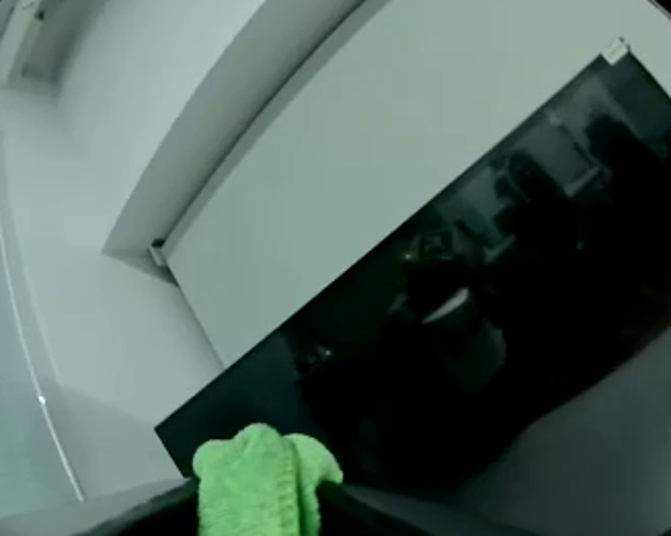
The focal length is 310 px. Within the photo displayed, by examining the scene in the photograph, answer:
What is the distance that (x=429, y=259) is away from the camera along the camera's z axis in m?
0.23

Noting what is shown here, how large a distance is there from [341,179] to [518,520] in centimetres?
60.2

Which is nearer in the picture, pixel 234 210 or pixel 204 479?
pixel 204 479

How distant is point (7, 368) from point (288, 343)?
0.59 metres

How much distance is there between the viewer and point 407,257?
0.24m

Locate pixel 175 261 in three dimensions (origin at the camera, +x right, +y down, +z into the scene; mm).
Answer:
(-456, -30, 821)

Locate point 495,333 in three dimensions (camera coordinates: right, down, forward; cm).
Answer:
(11.6, 4.3, 21.6)

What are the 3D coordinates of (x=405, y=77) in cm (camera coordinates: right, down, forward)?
(14.9, -38.1, 60.4)

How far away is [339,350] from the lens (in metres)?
0.26

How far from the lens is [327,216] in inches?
25.63

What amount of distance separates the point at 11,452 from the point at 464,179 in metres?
0.73

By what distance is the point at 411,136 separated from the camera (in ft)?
1.95

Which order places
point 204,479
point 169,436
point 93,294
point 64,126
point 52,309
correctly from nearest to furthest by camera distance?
point 204,479 < point 169,436 < point 52,309 < point 93,294 < point 64,126

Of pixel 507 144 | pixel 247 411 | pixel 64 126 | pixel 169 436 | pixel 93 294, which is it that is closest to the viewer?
pixel 507 144

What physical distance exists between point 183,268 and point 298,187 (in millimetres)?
404

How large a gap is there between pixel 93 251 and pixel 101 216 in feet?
0.37

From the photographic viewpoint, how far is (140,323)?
0.68m

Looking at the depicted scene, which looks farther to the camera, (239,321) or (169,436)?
(239,321)

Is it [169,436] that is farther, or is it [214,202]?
[214,202]

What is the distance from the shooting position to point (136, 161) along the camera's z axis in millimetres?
676

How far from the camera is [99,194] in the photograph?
0.76 meters

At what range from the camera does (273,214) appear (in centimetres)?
70.0

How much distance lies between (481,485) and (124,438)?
0.61m
